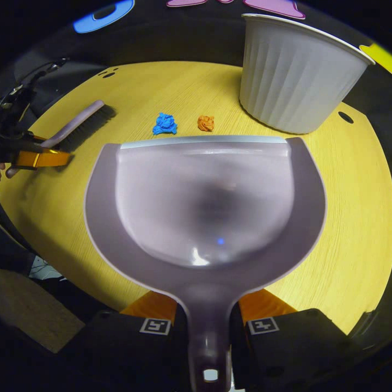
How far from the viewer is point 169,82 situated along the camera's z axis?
1.216ft

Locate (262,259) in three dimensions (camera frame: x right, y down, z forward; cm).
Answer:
(5.6, 6.2, 13.2)

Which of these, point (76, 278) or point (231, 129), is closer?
point (76, 278)

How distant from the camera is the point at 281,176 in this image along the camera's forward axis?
165 millimetres

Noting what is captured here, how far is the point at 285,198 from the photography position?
0.158 metres

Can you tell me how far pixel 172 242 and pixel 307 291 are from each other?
20.0cm

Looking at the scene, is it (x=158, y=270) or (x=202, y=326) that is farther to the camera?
(x=158, y=270)

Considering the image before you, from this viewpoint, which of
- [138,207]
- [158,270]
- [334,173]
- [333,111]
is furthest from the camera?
[333,111]

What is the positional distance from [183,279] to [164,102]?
37.8 cm

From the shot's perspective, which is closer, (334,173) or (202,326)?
(202,326)

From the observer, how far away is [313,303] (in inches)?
6.17

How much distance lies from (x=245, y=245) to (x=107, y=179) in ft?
0.513

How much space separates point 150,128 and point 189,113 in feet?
0.279

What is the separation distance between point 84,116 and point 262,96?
12.62 inches

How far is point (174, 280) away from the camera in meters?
0.122

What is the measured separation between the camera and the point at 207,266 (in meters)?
0.145

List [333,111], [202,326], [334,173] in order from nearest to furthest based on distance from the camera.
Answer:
[202,326], [334,173], [333,111]

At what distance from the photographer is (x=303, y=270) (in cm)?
18.4

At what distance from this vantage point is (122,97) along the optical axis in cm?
35.7

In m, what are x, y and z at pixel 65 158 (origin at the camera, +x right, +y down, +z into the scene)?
(-0.251, -0.083, 0.258)

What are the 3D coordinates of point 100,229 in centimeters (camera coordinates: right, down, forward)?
(-8.3, 3.1, 13.2)

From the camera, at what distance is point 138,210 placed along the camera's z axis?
170mm

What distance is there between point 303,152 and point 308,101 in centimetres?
13.1
